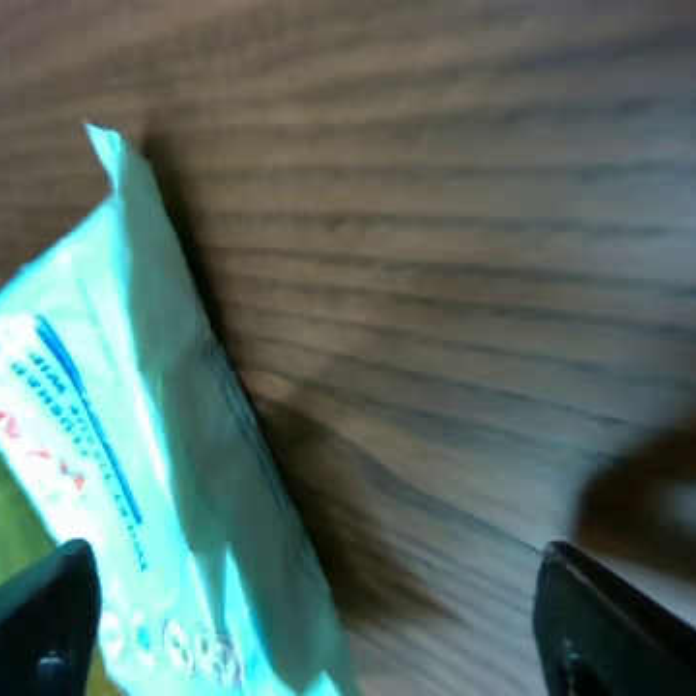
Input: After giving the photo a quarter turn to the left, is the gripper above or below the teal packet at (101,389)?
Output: above
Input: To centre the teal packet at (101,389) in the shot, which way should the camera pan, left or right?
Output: left
